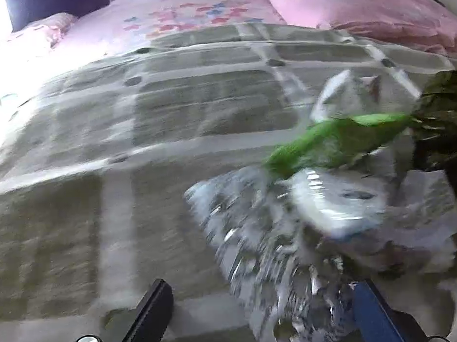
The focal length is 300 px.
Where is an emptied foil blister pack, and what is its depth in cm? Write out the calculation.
Pixel: (289, 281)
Edge pixels: (229, 283), (320, 236)
Size in pixels = sqrt((320 - 229)^2 + (283 - 236)^2) = 102 px
True size: about 4.2 cm
Distance = focal length * true size / size in pixels = 300 * 4.2 / 102 = 12.4 cm
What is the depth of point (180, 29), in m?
0.67
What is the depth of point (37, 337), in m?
0.10
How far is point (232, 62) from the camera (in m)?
0.25
